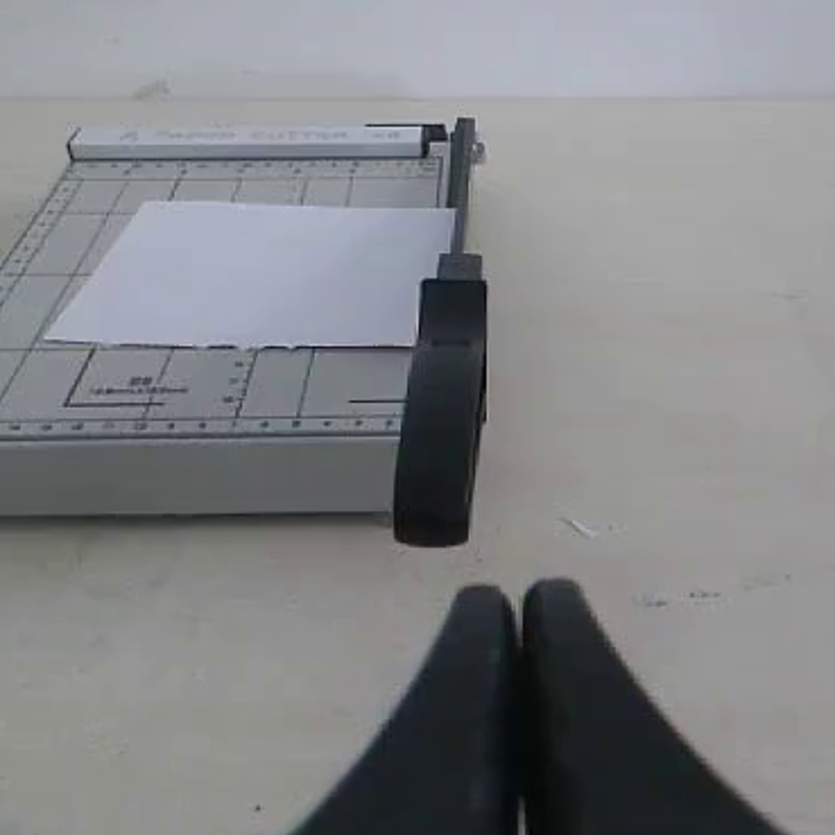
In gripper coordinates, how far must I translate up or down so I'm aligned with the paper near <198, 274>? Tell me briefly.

Go 4.9 centimeters down.

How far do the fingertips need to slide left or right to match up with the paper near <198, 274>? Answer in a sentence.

The lateral shift required before the jaws line up with the paper near <198, 274> is 12.0 centimeters left.

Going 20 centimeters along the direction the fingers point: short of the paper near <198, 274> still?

Yes.

